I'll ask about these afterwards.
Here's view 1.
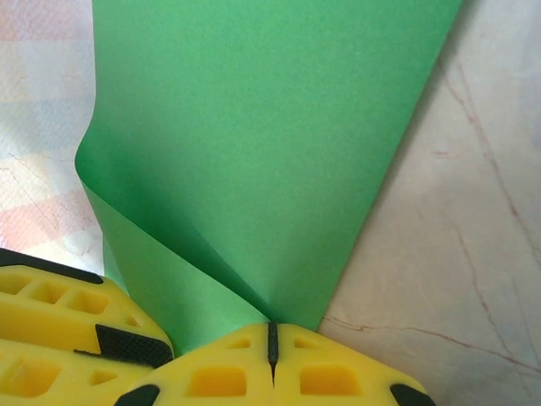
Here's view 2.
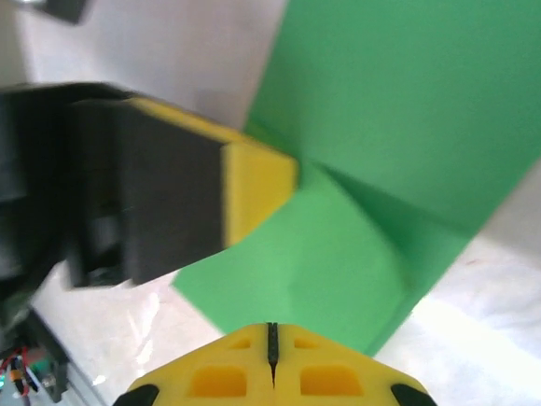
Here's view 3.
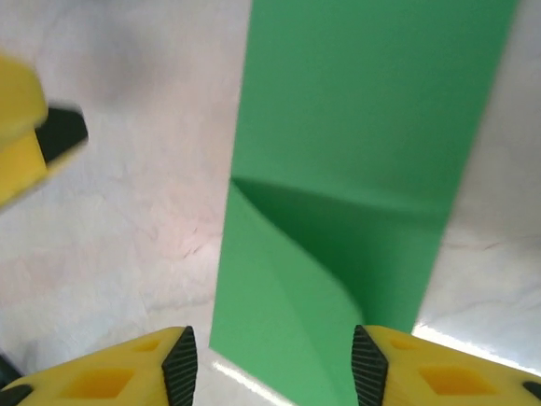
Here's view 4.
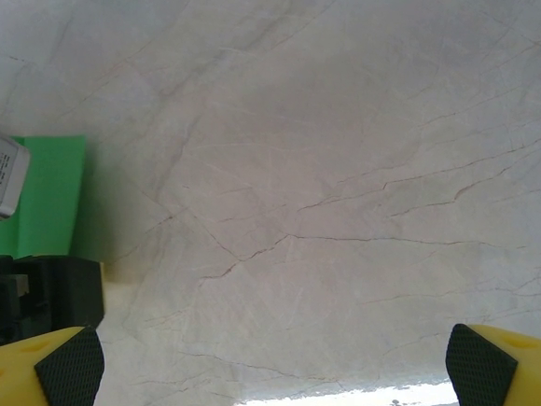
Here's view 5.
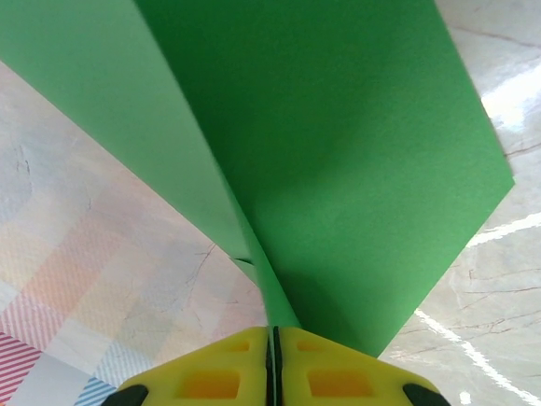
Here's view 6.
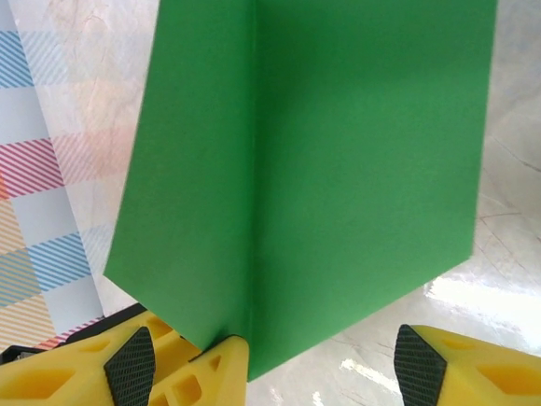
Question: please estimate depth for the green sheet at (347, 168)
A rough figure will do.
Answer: around 6 inches

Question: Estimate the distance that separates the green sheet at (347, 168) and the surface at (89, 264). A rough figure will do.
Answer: around 23 inches

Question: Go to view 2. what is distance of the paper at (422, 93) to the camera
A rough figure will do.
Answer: around 5 inches

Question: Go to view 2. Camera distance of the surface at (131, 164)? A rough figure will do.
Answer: around 4 inches

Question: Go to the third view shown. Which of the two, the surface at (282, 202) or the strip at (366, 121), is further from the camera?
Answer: the surface at (282, 202)

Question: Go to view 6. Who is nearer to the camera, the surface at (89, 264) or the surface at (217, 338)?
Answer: the surface at (217, 338)

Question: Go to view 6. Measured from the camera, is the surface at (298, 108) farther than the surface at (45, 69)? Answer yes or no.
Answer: no

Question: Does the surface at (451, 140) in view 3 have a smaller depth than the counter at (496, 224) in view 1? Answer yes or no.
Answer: no

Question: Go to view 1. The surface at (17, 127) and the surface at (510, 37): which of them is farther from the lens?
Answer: the surface at (17, 127)

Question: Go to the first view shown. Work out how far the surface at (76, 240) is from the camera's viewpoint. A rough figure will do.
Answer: around 7 inches

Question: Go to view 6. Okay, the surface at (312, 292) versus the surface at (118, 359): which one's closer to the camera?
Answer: the surface at (118, 359)

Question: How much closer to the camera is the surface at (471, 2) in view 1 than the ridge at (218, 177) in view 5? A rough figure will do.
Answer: 2 inches

